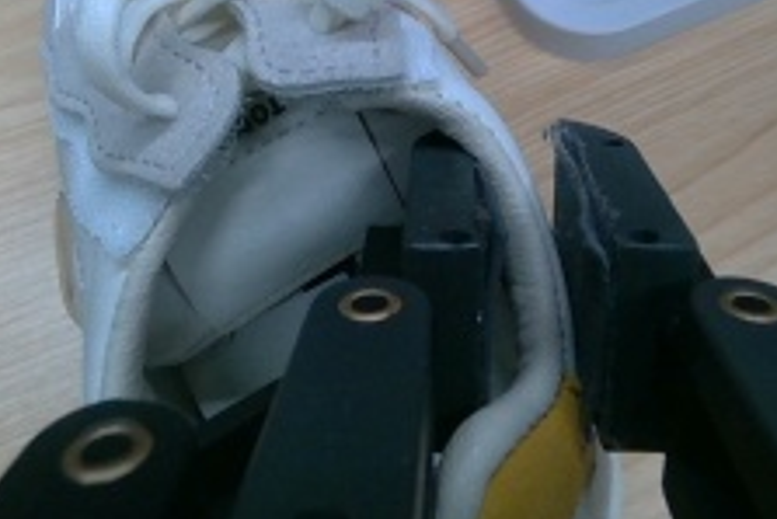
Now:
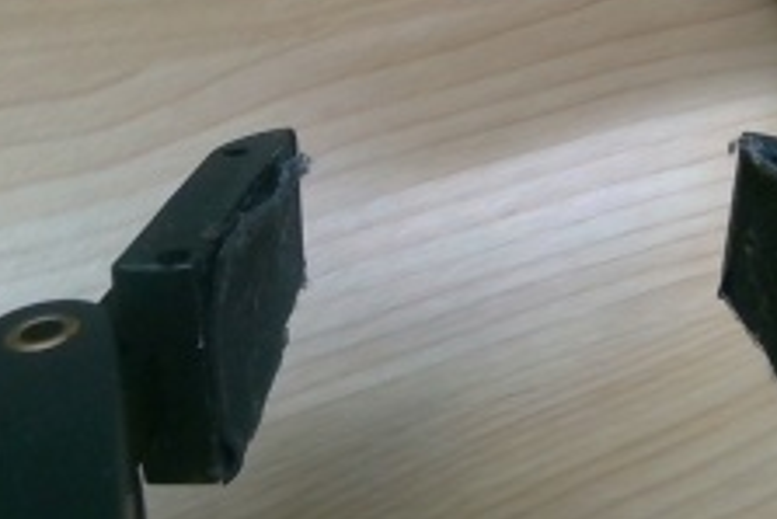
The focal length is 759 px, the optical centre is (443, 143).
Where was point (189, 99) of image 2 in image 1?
hidden
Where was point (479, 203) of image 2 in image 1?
hidden
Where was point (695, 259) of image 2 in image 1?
out of view
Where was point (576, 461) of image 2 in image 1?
out of view
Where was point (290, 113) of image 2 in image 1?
hidden
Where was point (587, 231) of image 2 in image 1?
out of view
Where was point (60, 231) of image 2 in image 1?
hidden
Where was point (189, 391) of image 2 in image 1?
on the gripper
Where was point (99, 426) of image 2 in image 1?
on the gripper
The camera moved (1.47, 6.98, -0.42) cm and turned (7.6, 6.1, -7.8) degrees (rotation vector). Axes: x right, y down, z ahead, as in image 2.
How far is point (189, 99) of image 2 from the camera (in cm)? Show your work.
Same point in image 1: hidden, so can't triangulate
Estimated depth: about 15.9 cm
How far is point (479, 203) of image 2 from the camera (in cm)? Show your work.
Same point in image 1: hidden, so can't triangulate
Estimated depth: about 15.8 cm
